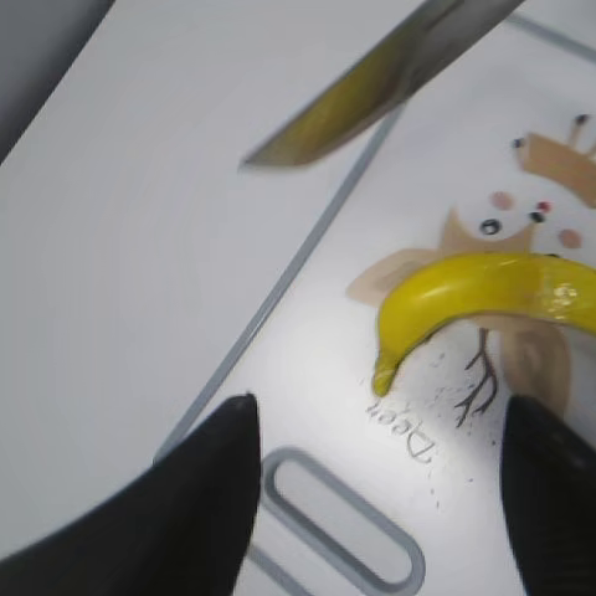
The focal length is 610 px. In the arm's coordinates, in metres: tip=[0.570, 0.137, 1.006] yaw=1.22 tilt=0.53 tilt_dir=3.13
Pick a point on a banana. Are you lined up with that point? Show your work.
Banana: pixel (551, 288)
Where the gripper would land: (451, 394)
Error right in the picture: about 0.054 m
Error up in the picture: about 0.057 m
Picture right, in the arm's axes = (cos(yaw), sin(yaw)) = (cos(1.22), sin(1.22)) = (0.344, 0.939)
Picture up, in the arm's axes = (-sin(yaw), cos(yaw)) = (-0.939, 0.344)
Move = error right * picture right + error up * picture up = 0.054 * (0.344, 0.939) + 0.057 * (-0.939, 0.344) = (-0.035, 0.070) m
Goal = tip + move = (0.570, 0.137) + (-0.035, 0.070) = (0.535, 0.207) m
Distance to move = sqrt((-0.035)^2 + 0.070^2) = 0.078 m
Lined up (within 0.02 m)? 0.078 >= 0.02, so no
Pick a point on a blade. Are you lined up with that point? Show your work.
Blade: pixel (443, 27)
Where the gripper would land: (451, 394)
Error right in the picture: about -0.004 m
Error up in the picture: about 0.225 m
Picture right, in the arm's axes = (cos(yaw), sin(yaw)) = (cos(1.22), sin(1.22)) = (0.344, 0.939)
Picture up, in the arm's axes = (-sin(yaw), cos(yaw)) = (-0.939, 0.344)
Move = error right * picture right + error up * picture up = -0.004 * (0.344, 0.939) + 0.225 * (-0.939, 0.344) = (-0.213, 0.074) m
Goal = tip + move = (0.570, 0.137) + (-0.213, 0.074) = (0.357, 0.211) m
Distance to move = sqrt((-0.213)^2 + 0.074^2) = 0.225 m
Lined up (within 0.02 m)? 0.225 >= 0.02, so no
